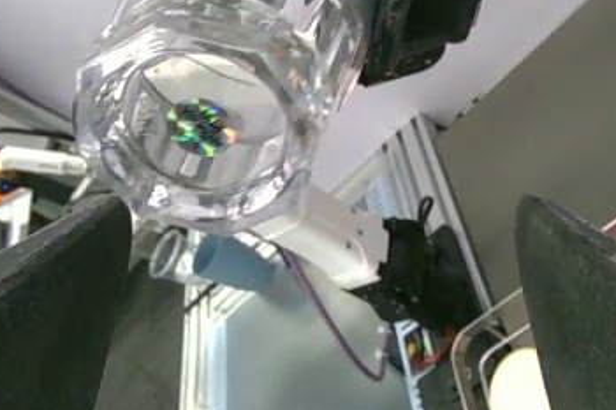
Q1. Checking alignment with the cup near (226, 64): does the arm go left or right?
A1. left

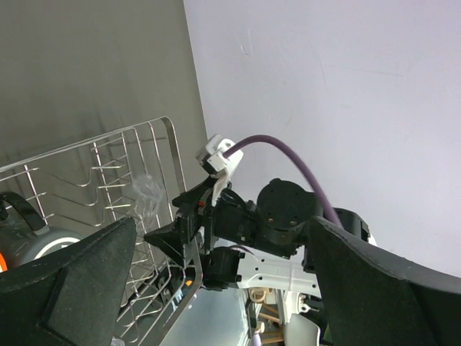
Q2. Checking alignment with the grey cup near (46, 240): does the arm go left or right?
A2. left

